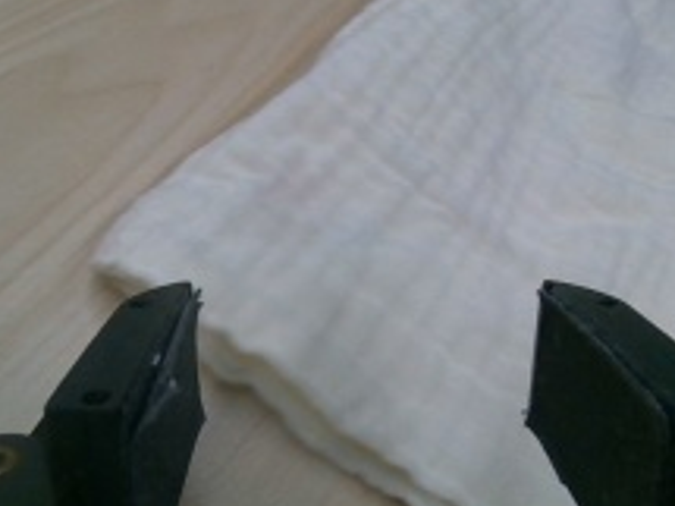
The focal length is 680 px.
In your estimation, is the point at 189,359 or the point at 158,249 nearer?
the point at 189,359

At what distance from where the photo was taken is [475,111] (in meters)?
0.193

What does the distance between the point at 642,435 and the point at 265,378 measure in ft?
0.251

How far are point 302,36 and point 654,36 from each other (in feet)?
0.447

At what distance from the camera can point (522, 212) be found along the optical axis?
185mm

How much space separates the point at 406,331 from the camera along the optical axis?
0.148m

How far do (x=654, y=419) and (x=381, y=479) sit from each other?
0.072 meters

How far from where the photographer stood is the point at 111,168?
155mm

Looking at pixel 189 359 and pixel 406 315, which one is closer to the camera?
pixel 189 359

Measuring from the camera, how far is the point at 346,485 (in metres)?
0.131

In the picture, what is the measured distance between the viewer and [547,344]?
0.095 m

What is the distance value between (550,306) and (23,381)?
94 mm

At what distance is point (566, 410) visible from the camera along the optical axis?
90 mm

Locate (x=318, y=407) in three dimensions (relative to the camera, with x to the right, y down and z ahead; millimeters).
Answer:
(-4, 31, 135)

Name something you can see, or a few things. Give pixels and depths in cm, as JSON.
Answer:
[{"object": "towel", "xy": [513, 209], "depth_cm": 18.4}]

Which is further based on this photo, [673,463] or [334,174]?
[334,174]

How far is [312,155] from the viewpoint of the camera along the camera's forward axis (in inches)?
6.39

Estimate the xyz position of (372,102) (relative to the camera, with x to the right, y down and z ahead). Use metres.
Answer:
(0.008, -0.038, 0.177)
